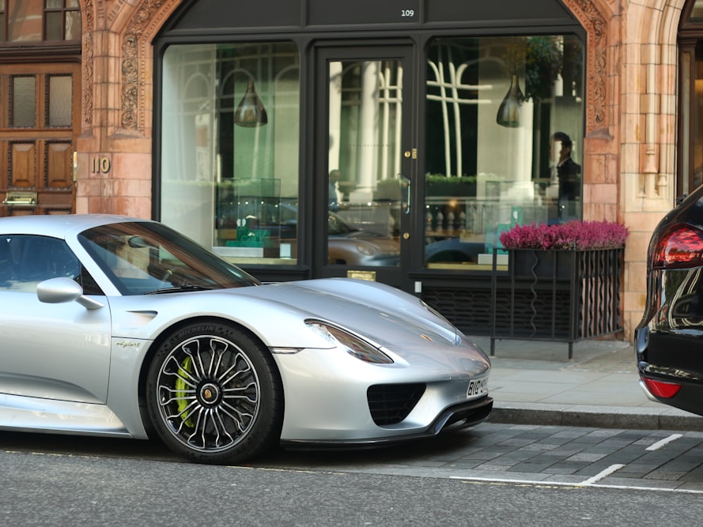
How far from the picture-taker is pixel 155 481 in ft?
18.4

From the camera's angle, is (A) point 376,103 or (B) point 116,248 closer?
(B) point 116,248

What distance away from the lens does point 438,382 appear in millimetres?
6138

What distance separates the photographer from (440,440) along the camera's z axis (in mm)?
6840

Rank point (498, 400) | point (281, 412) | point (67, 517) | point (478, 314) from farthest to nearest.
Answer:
point (478, 314) → point (498, 400) → point (281, 412) → point (67, 517)

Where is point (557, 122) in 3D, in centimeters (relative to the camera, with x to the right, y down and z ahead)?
(207, -142, 1192)

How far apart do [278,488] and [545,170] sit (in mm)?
7195

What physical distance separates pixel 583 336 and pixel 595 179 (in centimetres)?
198

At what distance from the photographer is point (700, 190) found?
568cm

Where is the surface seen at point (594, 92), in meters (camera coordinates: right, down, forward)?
(2.34, -1.64, 11.46)

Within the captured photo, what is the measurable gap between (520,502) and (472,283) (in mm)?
6719

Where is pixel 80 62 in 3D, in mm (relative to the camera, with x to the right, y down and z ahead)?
(-3068, -2281, 13514)

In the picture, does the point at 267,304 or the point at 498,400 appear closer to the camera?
the point at 267,304

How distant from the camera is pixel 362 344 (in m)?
6.08

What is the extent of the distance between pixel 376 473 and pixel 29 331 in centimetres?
200

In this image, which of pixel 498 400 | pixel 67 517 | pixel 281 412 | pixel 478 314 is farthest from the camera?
pixel 478 314

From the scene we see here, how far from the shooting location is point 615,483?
5.66 meters

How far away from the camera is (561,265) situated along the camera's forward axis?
10.1 metres

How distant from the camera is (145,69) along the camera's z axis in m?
12.9

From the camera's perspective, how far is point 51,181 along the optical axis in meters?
13.8

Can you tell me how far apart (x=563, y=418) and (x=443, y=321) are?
104 cm

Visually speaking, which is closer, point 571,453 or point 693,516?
point 693,516

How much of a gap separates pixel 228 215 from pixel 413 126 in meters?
2.36
